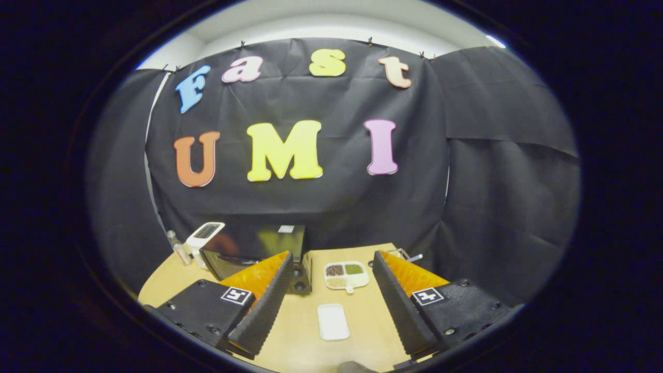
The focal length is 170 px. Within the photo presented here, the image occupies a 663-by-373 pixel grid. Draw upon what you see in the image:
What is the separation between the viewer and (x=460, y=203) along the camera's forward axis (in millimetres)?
704

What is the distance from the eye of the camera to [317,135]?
70.3 centimetres

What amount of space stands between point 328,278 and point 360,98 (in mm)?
885

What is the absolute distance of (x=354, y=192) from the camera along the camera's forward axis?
758 mm

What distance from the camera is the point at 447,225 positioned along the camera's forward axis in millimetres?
779

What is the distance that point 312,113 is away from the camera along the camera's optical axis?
67.7cm

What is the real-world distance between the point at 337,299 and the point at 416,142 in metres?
0.862

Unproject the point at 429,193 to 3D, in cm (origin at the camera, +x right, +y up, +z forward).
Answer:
(51.4, -2.9, 81.7)

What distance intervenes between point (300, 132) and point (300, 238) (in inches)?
19.89

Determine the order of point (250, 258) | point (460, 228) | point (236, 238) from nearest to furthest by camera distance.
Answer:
point (250, 258) → point (236, 238) → point (460, 228)

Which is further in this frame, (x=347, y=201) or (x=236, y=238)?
(x=347, y=201)

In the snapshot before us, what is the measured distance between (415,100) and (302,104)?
23.01 inches

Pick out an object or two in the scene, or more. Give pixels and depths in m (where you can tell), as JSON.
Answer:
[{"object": "divided food dish", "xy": [346, 274], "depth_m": 0.524}, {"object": "wooden worktop", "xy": [357, 321]}, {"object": "wooden table", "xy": [311, 331]}, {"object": "black toaster oven", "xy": [256, 248], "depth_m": 0.407}]

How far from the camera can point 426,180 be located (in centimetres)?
80.1

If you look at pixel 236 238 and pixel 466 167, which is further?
pixel 466 167

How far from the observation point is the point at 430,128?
0.753m

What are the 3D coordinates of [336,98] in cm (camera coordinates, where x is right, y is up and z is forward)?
(0.1, 48.7, 67.3)

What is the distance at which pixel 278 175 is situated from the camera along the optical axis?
0.705 meters
